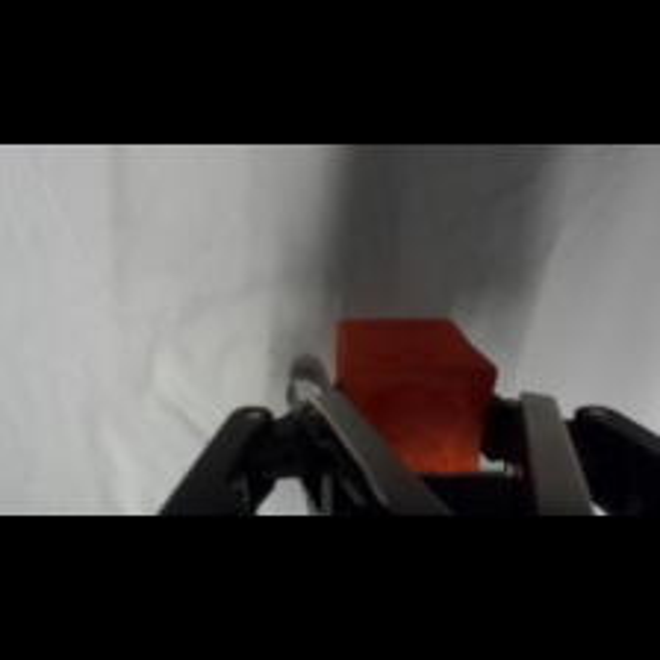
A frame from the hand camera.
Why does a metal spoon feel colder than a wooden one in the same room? Metal conducts heat away from your hand faster than wood does.
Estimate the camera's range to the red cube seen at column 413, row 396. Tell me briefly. 12.4 cm.
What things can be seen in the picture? A red block, a gripper's fingers, a small shiny object and a pale cloth are in view.
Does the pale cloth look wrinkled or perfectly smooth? Wrinkled
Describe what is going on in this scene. A gripper with dark arms and grey fingers is positioned around a block over a pale cloth surface. A broad shadow falls across the cloth, and a small shiny object sits near the left finger. The picture is somewhat blurry, with black bands above and below.
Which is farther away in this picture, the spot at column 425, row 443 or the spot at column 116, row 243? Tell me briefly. The spot at column 116, row 243 is the more distant one.
